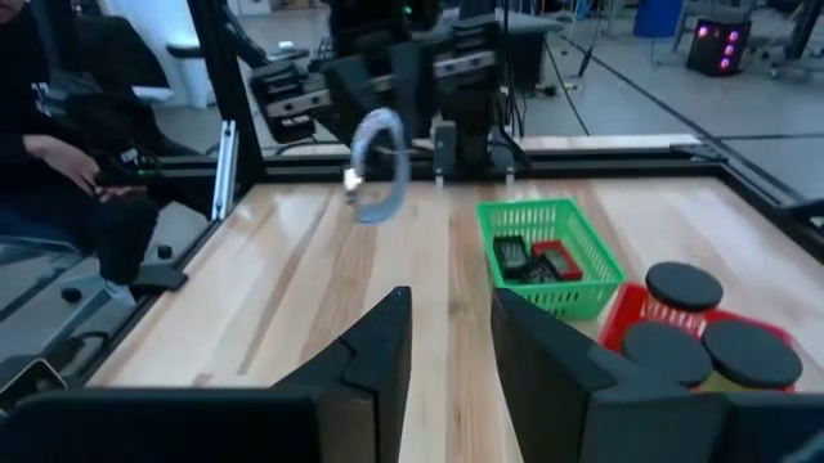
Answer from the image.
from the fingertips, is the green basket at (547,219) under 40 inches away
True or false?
True
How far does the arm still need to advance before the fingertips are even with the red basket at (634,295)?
Approx. 0.217 meters.
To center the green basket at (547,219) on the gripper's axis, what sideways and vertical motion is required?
The gripper should go 0.148 meters to the right and 0.101 meters down.
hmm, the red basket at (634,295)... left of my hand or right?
That's right.
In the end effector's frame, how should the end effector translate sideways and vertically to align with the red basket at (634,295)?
To center the red basket at (634,295) on the tool axis, the gripper moves 0.177 meters to the right and 0.117 meters down.
